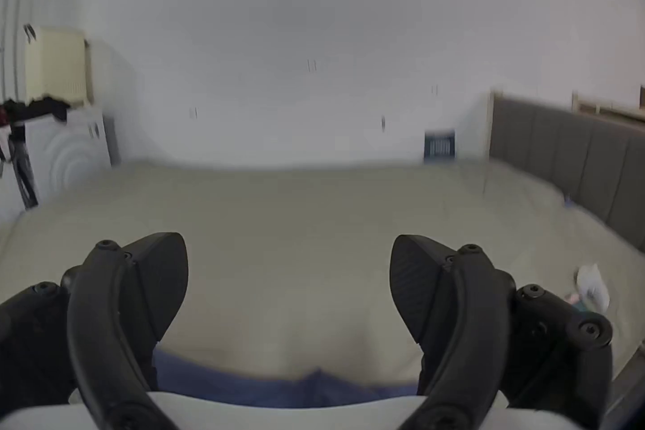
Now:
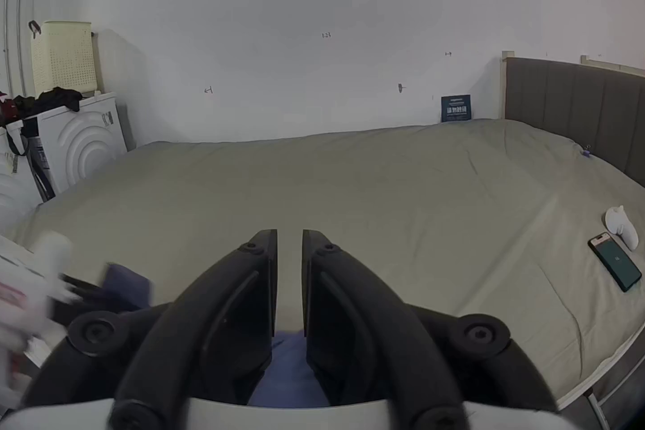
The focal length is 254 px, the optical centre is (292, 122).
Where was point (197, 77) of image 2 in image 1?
[183, 99]
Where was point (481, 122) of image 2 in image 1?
[463, 163]
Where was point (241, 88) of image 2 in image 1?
[225, 113]
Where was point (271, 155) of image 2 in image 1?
[247, 185]
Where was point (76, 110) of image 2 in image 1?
[63, 120]
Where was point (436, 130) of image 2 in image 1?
[417, 169]
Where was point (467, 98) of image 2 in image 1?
[451, 134]
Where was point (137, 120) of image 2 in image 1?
[123, 134]
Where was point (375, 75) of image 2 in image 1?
[358, 109]
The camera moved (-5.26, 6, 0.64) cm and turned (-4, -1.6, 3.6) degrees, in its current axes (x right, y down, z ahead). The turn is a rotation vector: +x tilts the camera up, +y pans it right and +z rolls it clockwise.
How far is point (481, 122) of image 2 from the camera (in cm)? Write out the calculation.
Same point in image 1: (463, 163)
Lens distortion: too large to triangulate
Depth by eye ≈ 100.1 cm
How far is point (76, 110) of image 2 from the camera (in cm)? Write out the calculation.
Same point in image 1: (63, 120)
Lens distortion: too large to triangulate
Depth by eye ≈ 96.2 cm
